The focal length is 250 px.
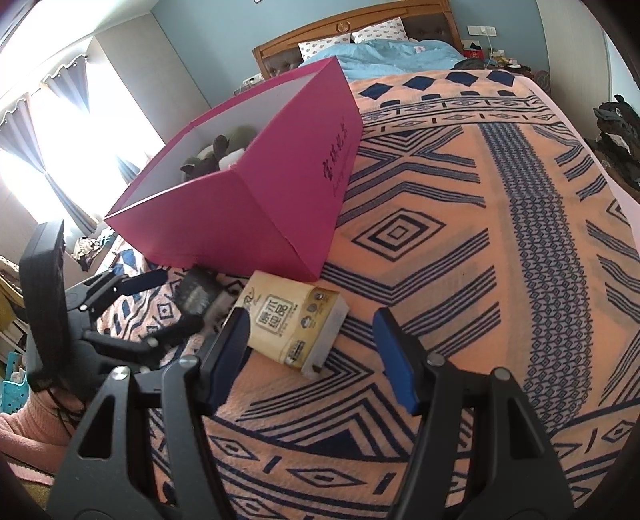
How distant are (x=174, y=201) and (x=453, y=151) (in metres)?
0.253

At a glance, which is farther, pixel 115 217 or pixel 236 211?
pixel 115 217

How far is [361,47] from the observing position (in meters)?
1.108

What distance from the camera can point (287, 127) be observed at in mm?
141

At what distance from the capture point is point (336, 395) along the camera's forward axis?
0.413 feet

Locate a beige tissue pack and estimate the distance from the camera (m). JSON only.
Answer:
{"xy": [294, 325], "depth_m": 0.135}

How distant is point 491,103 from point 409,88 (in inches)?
5.81

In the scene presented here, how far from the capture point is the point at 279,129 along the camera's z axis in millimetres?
135

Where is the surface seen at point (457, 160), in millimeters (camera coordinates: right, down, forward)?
(142, -87, 194)

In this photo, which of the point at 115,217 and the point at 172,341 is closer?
the point at 172,341

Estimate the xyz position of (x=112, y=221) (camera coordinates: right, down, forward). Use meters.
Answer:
(-0.246, -0.037, 0.232)

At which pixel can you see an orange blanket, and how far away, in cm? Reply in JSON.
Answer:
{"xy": [460, 207], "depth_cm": 16.5}

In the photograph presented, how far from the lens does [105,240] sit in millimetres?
1581

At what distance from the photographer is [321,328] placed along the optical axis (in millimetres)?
132

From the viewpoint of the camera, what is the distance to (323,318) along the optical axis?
0.445 feet

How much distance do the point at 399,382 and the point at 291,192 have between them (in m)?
0.119

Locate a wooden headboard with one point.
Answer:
[360,25]

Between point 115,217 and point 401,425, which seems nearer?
point 401,425

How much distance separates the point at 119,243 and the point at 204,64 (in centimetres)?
260.0

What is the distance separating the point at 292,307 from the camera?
14.2 cm
